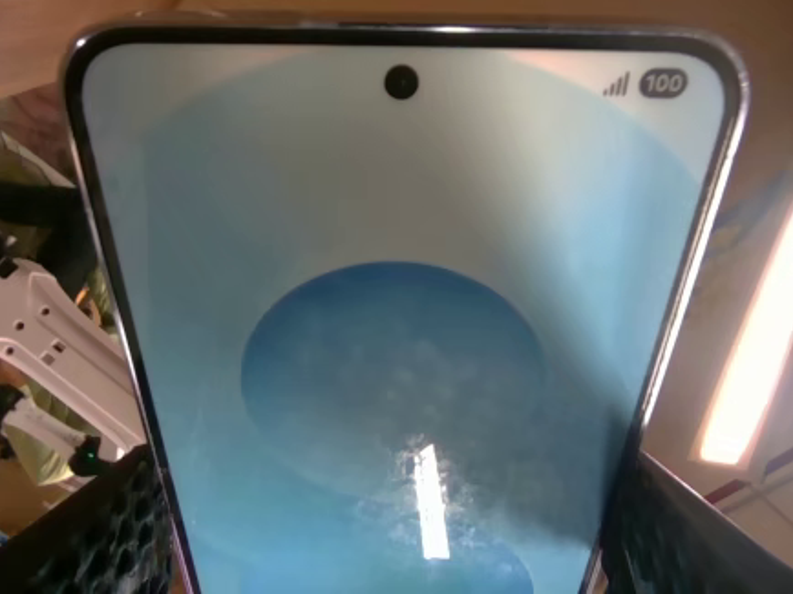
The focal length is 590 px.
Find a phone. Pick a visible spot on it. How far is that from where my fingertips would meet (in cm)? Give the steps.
Where the fingertips would meet: at (382, 476), depth ≈ 9.5 cm
Phone: at (401, 203), depth ≈ 7.1 cm
Forward = object depth - fingertip depth = 7.1 - 9.5 = -2.4 cm
Right of the fingertips ≈ 0.2 cm
Down from the fingertips ≈ -4.1 cm
Total distance = √(forward² + right² + down²) = √((-2.4)² + 0.2² + (-4.1)²) = 4.8 cm
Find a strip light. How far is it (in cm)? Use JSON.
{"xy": [755, 368], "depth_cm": 181.6}
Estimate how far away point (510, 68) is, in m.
0.064
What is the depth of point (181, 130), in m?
0.068
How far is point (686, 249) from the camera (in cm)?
7.3
